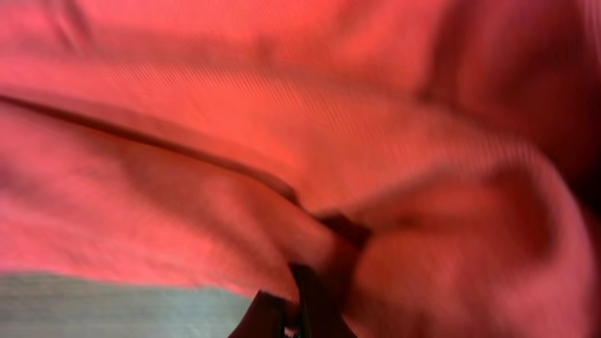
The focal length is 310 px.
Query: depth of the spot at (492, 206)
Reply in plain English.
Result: From the lens, the spot at (492, 206) is about 10.5 centimeters away.
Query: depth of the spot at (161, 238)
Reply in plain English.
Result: From the lens, the spot at (161, 238) is about 11.5 centimeters away.
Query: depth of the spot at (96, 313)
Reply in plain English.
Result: From the lens, the spot at (96, 313) is about 13.7 centimeters away.
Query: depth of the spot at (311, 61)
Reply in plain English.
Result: From the lens, the spot at (311, 61) is about 11.2 centimeters away.
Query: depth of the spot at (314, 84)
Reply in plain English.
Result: From the lens, the spot at (314, 84) is about 11.0 centimeters away.
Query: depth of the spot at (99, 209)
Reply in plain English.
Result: From the lens, the spot at (99, 209) is about 11.7 centimeters away.
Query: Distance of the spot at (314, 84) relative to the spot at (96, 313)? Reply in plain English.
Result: The spot at (314, 84) lies at a distance from the spot at (96, 313) of about 13.9 centimeters.
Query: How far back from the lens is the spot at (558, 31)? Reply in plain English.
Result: By my estimate, the spot at (558, 31) is 10.7 centimeters from the camera.
